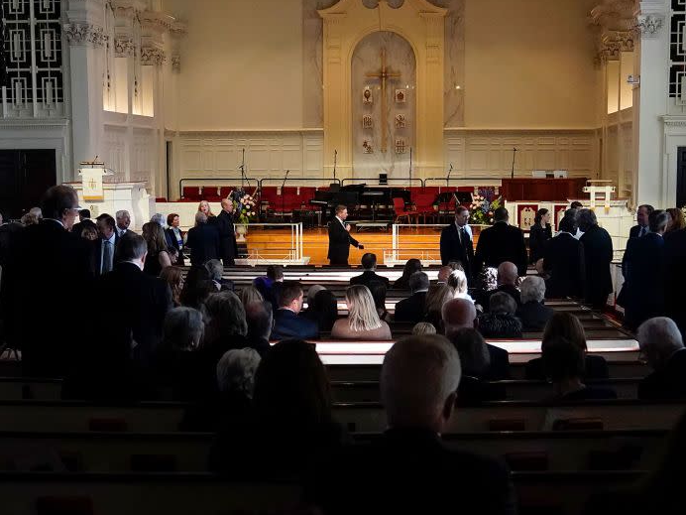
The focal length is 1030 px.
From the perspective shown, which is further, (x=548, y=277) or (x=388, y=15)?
(x=388, y=15)

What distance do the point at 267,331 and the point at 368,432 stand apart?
155 cm

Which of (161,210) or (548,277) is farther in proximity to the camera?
(161,210)

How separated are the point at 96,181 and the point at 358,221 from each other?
25.2 ft

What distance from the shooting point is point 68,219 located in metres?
6.61

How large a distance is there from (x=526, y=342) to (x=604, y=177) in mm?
20880

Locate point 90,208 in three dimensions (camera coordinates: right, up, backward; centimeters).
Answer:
(-477, 92, -1962)

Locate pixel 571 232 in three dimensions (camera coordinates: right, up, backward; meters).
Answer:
(2.90, 0.31, -12.95)

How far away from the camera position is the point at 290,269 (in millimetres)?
14596

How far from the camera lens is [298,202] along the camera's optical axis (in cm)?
2666

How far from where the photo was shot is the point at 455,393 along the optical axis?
2.91 meters

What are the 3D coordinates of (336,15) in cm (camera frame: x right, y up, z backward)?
(-18, 698, -2971)

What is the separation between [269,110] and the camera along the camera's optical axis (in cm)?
3036

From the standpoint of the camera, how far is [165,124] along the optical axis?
96.4 ft

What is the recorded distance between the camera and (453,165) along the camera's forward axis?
29840 millimetres

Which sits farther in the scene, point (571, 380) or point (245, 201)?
point (245, 201)

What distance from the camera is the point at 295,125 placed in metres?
30.3

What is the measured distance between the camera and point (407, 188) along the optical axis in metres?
27.0

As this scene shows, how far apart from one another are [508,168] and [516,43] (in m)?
3.64

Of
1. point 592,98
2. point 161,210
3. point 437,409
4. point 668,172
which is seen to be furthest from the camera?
point 592,98

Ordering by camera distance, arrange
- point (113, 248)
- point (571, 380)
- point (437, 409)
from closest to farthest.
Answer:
point (437, 409), point (571, 380), point (113, 248)

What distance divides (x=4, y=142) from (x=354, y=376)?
731 inches

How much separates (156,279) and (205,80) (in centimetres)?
2376
